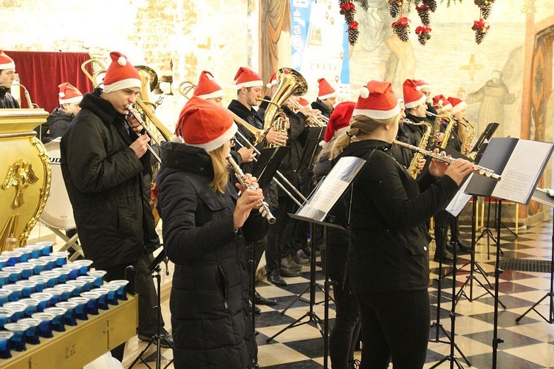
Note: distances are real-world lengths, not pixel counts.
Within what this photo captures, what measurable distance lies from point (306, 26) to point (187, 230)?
822 cm

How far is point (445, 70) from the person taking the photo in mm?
11820

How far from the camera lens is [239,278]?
2752 mm

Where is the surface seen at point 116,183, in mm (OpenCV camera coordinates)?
(-908, -6, 3592)

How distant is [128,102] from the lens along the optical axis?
3822 millimetres

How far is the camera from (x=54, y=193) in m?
6.12

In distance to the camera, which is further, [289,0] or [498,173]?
[289,0]

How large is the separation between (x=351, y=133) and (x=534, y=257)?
6257 millimetres

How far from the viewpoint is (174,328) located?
2727mm

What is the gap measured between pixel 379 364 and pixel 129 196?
1740mm

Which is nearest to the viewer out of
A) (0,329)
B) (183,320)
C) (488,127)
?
(0,329)

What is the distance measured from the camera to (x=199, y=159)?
2701 mm

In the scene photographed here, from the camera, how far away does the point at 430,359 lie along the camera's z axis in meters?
4.60

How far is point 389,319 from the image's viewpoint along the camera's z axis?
9.38 feet

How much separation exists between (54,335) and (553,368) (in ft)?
11.7

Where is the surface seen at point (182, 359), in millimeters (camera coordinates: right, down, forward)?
(-396, 734, 2670)

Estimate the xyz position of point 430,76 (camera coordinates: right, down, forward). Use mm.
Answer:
(2861, -2020, 11859)

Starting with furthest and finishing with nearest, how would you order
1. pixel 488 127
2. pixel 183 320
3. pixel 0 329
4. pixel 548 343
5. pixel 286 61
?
pixel 286 61 → pixel 488 127 → pixel 548 343 → pixel 183 320 → pixel 0 329

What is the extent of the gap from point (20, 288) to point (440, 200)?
1.78 m

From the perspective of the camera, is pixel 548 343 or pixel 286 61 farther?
pixel 286 61

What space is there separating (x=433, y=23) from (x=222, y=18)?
173 inches

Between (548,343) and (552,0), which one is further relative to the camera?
(552,0)

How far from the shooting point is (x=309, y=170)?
773 centimetres
